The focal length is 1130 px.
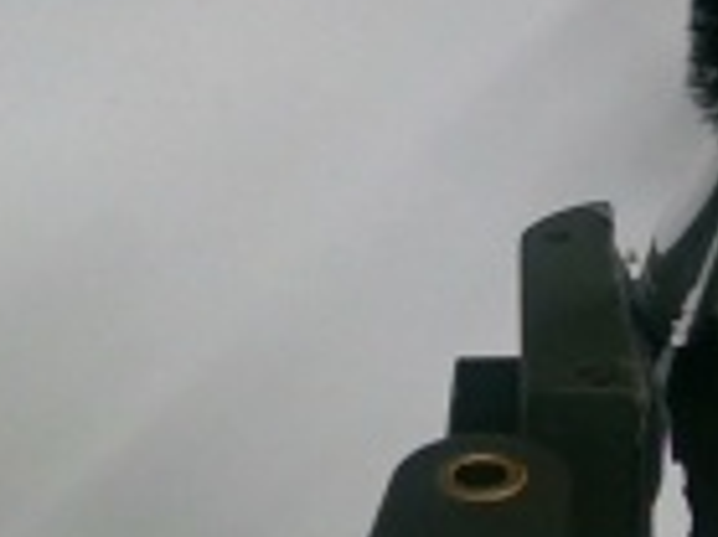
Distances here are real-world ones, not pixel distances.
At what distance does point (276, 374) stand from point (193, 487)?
0.031 metres

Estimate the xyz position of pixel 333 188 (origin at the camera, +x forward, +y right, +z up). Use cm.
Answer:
(28.6, -0.5, 2.0)

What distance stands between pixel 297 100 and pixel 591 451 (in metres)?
0.228

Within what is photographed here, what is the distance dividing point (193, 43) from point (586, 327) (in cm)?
23.2

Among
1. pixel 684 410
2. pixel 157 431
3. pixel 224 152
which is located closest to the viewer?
pixel 684 410

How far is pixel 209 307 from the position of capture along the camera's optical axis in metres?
0.262

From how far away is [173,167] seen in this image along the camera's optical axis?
0.282 metres

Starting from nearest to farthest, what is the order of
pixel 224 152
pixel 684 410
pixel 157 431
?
pixel 684 410, pixel 157 431, pixel 224 152

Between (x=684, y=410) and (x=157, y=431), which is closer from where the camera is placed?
(x=684, y=410)

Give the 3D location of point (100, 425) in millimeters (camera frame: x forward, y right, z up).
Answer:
(243, -51, -32)

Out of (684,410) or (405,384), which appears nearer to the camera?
(684,410)

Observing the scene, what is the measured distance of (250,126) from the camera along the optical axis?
11.51 inches

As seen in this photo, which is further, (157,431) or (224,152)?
(224,152)

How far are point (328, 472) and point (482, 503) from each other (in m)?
0.174

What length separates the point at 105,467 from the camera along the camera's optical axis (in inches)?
9.40

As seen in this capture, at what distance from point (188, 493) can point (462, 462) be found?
169 millimetres

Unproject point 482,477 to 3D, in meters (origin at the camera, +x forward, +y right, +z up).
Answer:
(0.077, 0.009, -0.014)

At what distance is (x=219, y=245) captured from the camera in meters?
0.272

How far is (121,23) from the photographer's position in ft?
1.005

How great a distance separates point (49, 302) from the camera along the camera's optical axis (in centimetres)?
25.8

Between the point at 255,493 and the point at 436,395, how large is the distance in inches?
1.79

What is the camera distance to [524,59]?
31.9 cm

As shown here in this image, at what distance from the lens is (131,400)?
0.248 m
